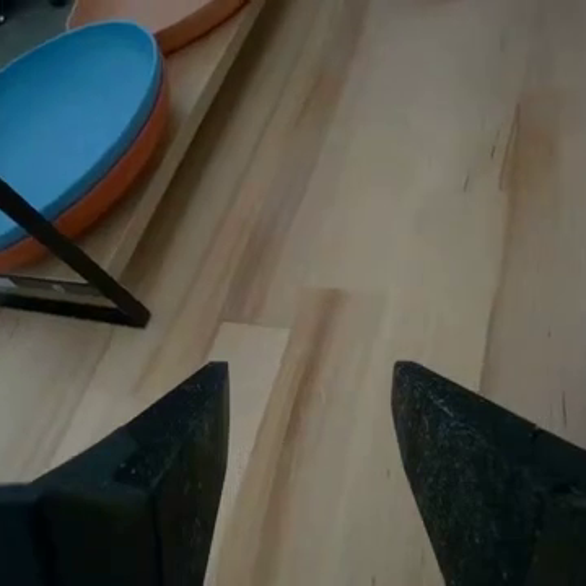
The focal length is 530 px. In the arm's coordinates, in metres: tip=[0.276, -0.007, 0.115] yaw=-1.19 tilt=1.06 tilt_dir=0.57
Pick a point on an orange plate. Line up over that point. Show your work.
Orange plate: pixel (98, 194)
Where the gripper would land: (403, 538)
Offset right in the image ≈ -0.123 m
Offset up in the image ≈ 0.164 m
Image right, in the arm's axes = (cos(yaw), sin(yaw)) = (cos(-1.19), sin(-1.19)) = (0.372, -0.928)
Image up, in the arm's axes = (-sin(yaw), cos(yaw)) = (0.928, 0.372)
Move = offset right * image right + offset up * image up = -0.123 * (0.372, -0.928) + 0.164 * (0.928, 0.372) = (0.106, 0.175) m
Goal = tip + move = (0.276, -0.007) + (0.106, 0.175) = (0.382, 0.168) m
Length of the move = sqrt(0.106^2 + 0.175^2) = 0.205 m
Lined up already (within 0.02 m)? 0.205 >= 0.02, so no
